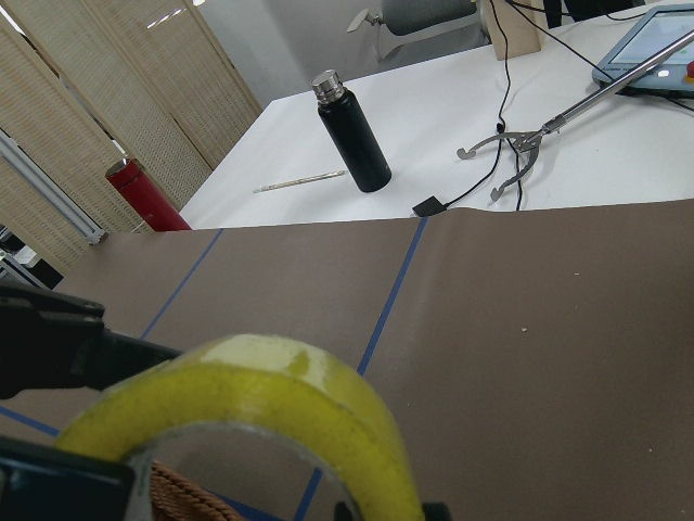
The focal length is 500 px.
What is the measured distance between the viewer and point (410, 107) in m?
1.12

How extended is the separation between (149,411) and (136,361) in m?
0.12

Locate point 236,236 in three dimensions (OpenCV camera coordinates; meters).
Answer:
(-0.188, -0.038, 0.852)

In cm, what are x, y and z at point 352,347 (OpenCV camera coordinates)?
(0.6, 10.0, 55.8)

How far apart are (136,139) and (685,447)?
1.70m

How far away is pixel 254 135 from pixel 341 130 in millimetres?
617

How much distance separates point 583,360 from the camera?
16.92 inches

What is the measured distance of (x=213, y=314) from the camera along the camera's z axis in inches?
28.45

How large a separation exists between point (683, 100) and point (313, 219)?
634 millimetres

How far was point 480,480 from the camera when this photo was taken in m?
0.40

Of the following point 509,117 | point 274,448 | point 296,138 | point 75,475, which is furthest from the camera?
point 296,138

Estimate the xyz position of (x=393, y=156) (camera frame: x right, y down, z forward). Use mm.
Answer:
(92, -204, 1004)

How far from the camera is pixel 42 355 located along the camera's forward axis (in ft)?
0.65

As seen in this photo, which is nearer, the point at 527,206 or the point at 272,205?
the point at 527,206

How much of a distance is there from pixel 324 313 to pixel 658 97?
624 millimetres

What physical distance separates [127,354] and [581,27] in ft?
3.67

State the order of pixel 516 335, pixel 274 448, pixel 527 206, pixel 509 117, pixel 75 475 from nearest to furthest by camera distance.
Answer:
pixel 75 475
pixel 516 335
pixel 274 448
pixel 527 206
pixel 509 117

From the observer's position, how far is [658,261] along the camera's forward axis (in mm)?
464

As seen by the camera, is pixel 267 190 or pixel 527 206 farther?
pixel 267 190

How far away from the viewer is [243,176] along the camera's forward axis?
4.146 feet

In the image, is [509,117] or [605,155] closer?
[605,155]

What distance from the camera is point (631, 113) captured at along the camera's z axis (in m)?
0.78

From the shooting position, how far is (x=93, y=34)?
61.07 inches
